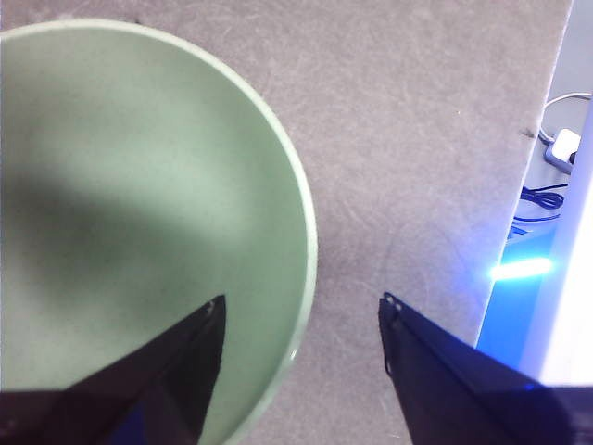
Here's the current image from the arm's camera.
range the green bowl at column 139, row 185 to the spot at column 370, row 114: 149 mm
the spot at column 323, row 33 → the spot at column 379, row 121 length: 70 mm
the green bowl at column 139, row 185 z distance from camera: 221 mm
